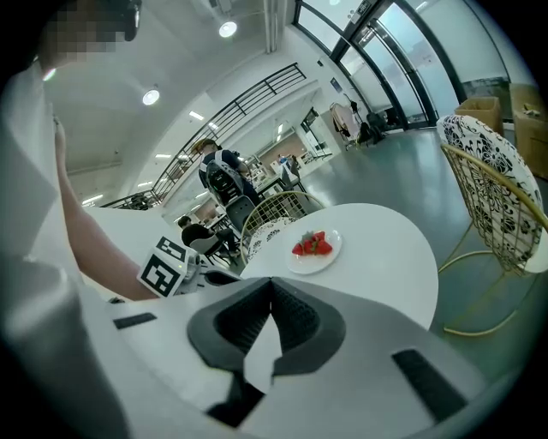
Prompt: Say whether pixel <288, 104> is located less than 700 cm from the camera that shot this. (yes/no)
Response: Yes

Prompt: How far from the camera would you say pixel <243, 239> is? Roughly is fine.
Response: Roughly 82 cm

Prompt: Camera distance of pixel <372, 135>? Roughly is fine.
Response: Roughly 255 cm

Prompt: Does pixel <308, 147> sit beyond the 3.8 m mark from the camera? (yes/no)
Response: Yes

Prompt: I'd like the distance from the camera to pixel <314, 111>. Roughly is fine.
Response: Roughly 454 cm

